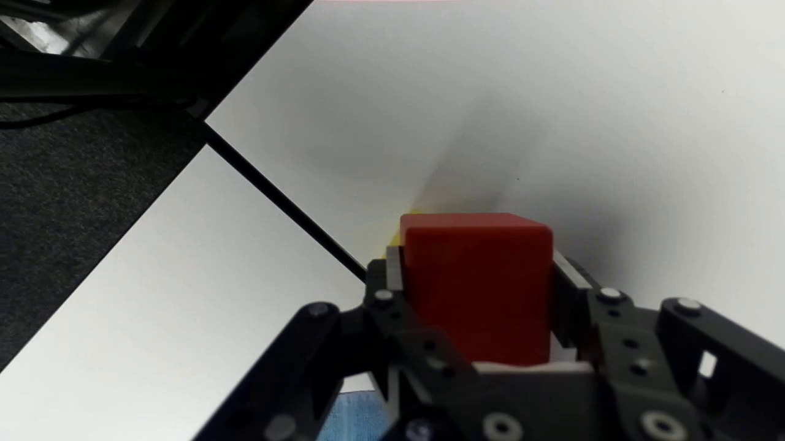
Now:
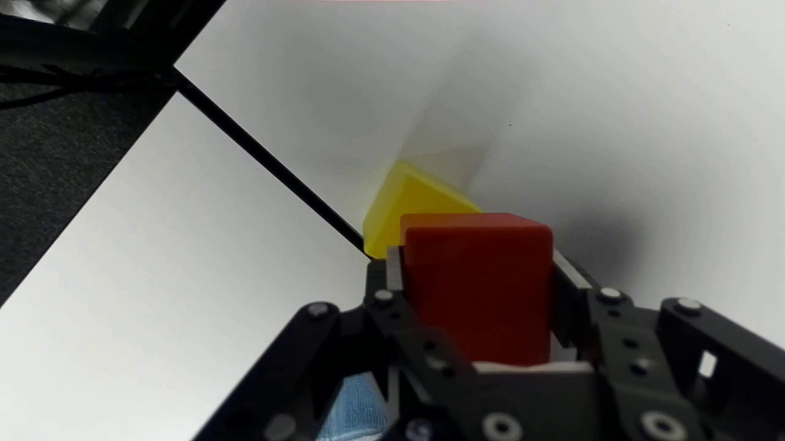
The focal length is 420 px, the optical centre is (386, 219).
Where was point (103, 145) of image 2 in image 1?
[110, 157]
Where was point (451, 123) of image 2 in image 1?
[463, 175]
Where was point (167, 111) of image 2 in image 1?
[197, 161]
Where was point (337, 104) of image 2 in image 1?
[357, 156]
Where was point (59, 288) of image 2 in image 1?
[85, 323]
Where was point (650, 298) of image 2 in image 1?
hidden
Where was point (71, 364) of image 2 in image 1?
[94, 394]
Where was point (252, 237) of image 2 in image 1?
[272, 277]
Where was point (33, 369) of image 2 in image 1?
[57, 399]
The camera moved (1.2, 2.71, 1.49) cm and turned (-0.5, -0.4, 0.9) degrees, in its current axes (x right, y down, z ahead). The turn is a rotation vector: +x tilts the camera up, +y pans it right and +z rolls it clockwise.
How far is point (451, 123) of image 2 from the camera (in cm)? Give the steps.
Match in image 1: (463, 175)
Lens distortion: small
Without the rotation = (463, 175) rotated by (0.5, 0.4, -0.9) degrees = (465, 170)
Shift in y = 170 - 123 = 47 px
Pixels from centre = 170 - 219 = -49 px
Depth = (focal length * move down - pixels from centre * move ahead) / shift = (420 * 2.71 - (-49) * 1.49) / 47 = (1138.2 - (-73.01)) / 47 = 1211.21 / 47 = 25.8 cm
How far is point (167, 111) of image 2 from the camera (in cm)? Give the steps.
Match in image 1: (197, 161)
Lens distortion: small
Without the rotation = (197, 161) rotated by (0.5, 0.4, -0.9) degrees = (199, 160)
Shift in y = 160 - 111 = 49 px
Pixels from centre = 160 - 219 = -59 px
Depth = (focal length * move down - pixels from centre * move ahead) / shift = (420 * 2.71 - (-59) * 1.49) / 49 = (1138.2 - (-87.91)) / 49 = 1226.11 / 49 = 25.0 cm
